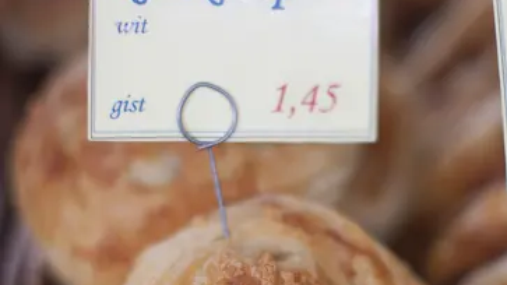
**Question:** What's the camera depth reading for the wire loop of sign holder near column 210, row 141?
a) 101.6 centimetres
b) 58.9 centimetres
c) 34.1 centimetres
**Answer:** c)

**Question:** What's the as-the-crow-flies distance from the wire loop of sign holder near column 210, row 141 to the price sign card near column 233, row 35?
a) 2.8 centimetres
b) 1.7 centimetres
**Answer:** a)

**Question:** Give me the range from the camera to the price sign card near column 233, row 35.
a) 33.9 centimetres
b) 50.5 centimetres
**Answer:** a)

